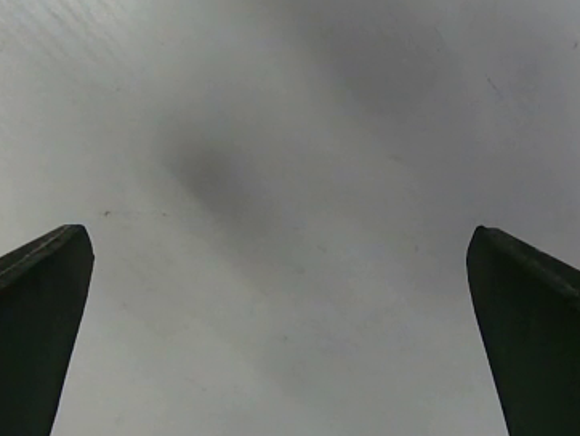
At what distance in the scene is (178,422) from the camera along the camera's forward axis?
0.246 m

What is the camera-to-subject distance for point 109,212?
0.633ft

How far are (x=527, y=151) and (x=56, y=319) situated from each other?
137mm

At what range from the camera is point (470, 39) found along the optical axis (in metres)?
0.167

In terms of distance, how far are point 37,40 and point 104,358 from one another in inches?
4.54

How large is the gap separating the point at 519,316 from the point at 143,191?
0.375 ft

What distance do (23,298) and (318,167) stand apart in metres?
0.097

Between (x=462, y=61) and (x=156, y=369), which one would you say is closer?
(x=462, y=61)

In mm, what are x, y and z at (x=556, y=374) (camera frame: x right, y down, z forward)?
(42, 25, 104)

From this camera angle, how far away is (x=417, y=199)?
19.4 cm

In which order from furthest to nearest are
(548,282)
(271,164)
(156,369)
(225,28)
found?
(156,369) > (271,164) > (225,28) > (548,282)

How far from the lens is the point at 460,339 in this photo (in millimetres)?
226

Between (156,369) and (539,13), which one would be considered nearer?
(539,13)

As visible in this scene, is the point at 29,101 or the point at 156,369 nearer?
the point at 29,101

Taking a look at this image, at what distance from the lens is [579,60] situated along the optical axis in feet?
0.561

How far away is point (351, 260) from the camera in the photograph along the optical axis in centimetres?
20.6

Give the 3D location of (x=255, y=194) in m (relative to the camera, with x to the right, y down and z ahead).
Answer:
(-0.010, -0.007, 0.191)

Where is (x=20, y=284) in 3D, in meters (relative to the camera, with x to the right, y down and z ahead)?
(-0.047, 0.012, 0.111)

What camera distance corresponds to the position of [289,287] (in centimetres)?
21.1

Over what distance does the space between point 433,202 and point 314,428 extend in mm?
106

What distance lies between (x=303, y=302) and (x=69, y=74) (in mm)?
104

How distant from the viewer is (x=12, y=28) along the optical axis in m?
0.160

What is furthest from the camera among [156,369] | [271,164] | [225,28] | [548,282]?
[156,369]
